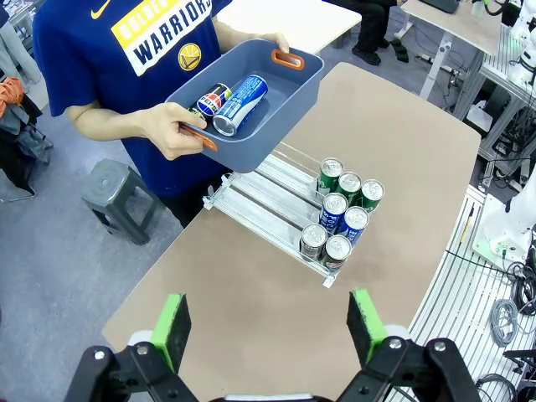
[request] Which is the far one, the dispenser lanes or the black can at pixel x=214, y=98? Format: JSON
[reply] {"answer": "dispenser lanes"}
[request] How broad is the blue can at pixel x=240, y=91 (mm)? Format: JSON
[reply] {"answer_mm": 49}
